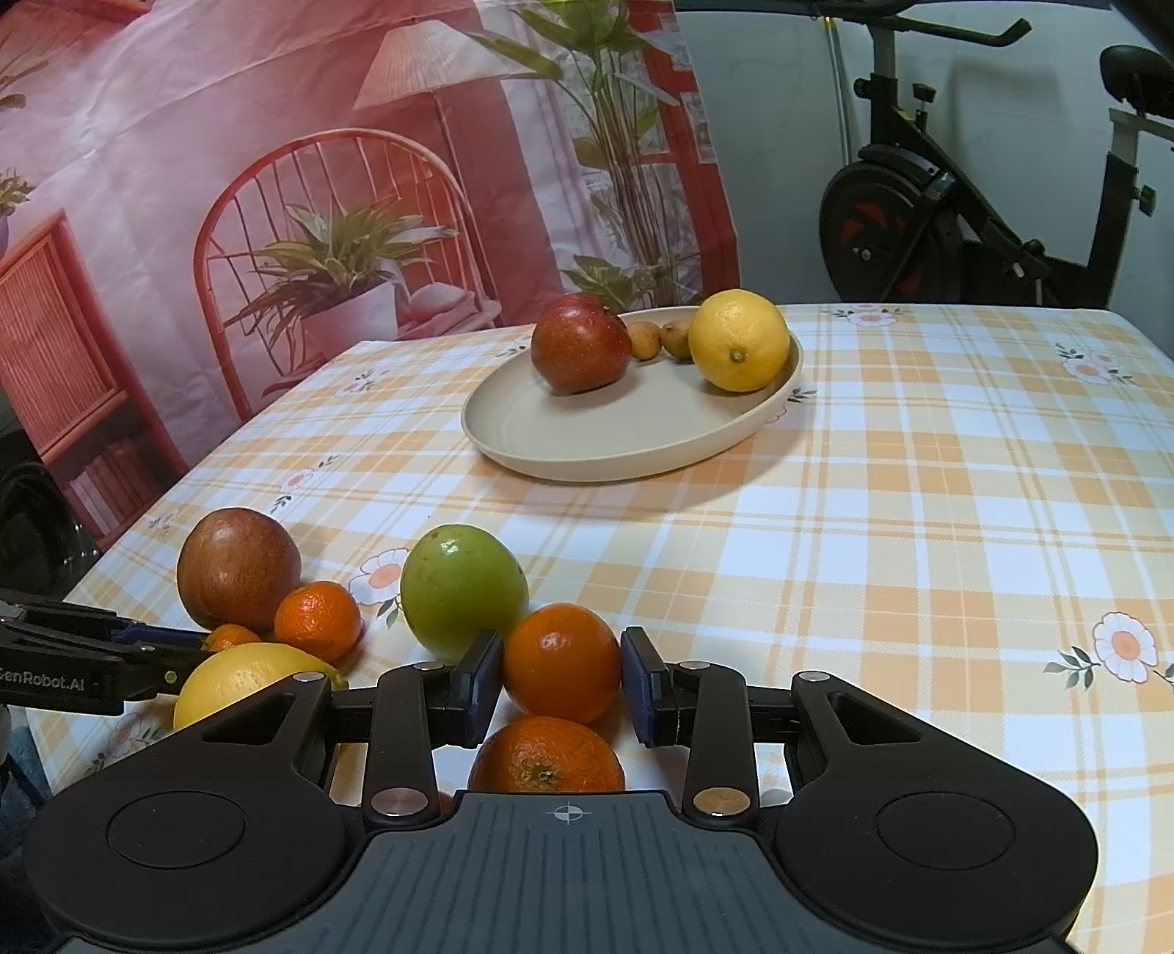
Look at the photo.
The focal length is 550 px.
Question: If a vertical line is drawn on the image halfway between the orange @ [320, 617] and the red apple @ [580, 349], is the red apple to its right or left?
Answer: Right

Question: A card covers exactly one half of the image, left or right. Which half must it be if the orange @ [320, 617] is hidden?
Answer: Left

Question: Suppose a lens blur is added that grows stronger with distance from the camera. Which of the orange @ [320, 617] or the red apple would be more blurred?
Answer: The red apple

